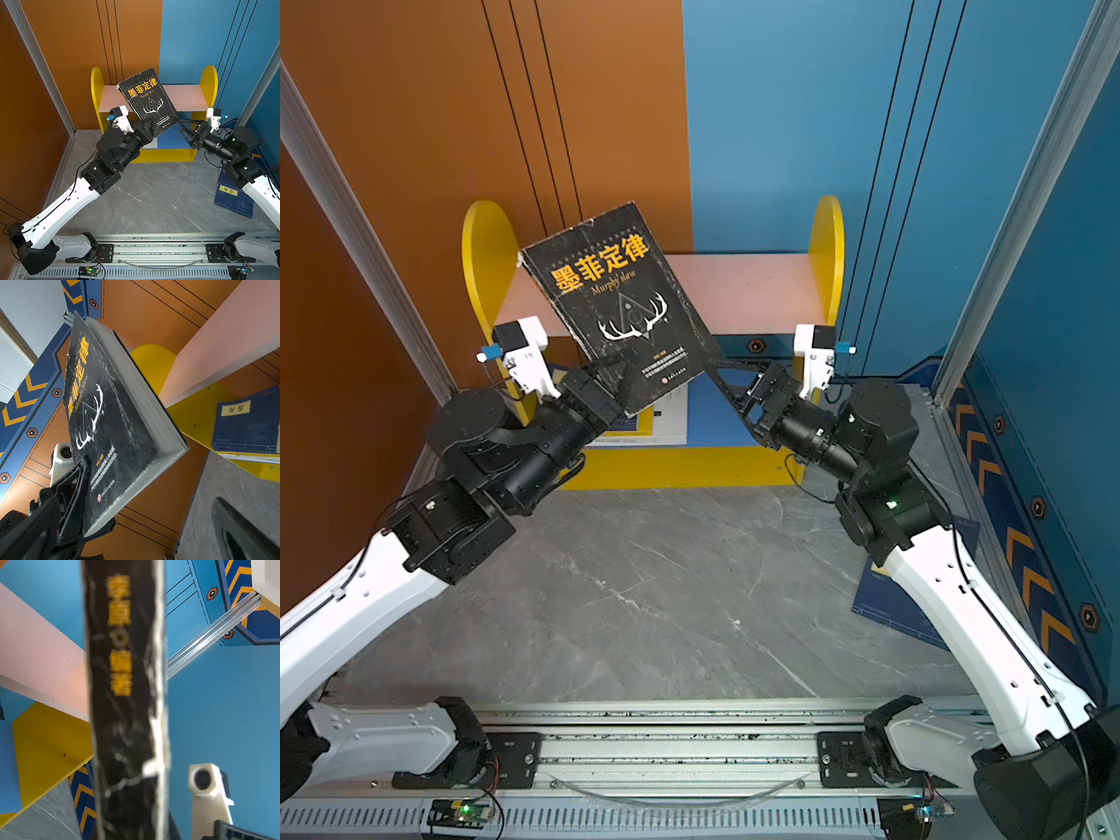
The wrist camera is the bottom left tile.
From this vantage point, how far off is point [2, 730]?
51.7 centimetres.
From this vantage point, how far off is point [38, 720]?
52.0 centimetres.
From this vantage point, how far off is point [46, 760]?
47.2 centimetres.
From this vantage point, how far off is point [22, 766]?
49.7 centimetres.
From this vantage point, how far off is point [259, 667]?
73.1 centimetres.
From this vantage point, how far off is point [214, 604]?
73.4 centimetres.
